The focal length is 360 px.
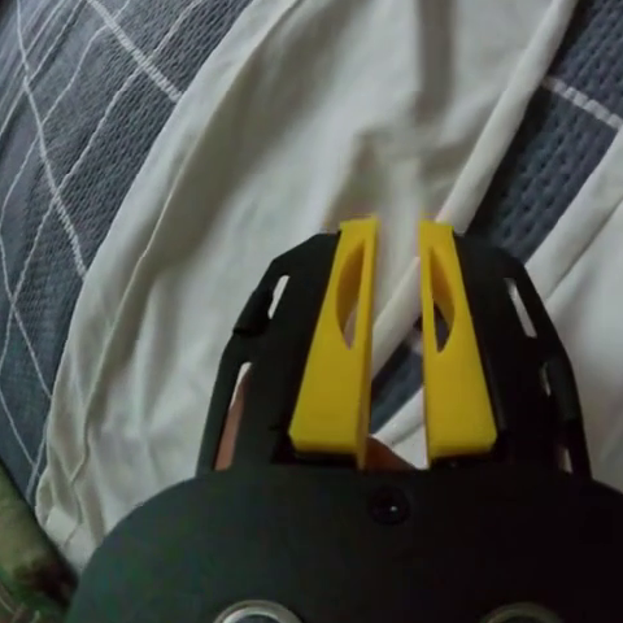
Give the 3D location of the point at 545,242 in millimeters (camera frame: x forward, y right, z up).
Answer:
(175, 131, 35)

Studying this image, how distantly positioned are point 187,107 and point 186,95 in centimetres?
1.5

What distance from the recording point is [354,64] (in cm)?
22.1

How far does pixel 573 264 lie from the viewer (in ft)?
0.560

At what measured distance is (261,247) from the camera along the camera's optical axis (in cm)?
25.7

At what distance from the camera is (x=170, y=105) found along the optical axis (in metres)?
0.302

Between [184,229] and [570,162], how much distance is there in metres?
0.280

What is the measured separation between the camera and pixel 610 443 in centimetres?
16.3

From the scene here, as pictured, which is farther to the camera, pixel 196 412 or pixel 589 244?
pixel 196 412

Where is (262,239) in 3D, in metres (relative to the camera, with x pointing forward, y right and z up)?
(0.256, -0.035, 0.050)

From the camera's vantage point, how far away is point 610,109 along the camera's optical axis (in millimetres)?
148

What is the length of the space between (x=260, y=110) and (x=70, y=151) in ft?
0.940

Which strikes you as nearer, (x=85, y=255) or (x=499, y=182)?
(x=499, y=182)

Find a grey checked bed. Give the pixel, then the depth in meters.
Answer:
[94,21], 0.385 meters

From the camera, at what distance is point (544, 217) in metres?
0.176

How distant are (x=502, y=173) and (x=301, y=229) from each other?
13.6 cm

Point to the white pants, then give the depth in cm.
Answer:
(353,112), 22.5 cm

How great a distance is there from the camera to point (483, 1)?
0.179 metres

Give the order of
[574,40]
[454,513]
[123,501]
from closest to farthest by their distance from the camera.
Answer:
[454,513], [574,40], [123,501]
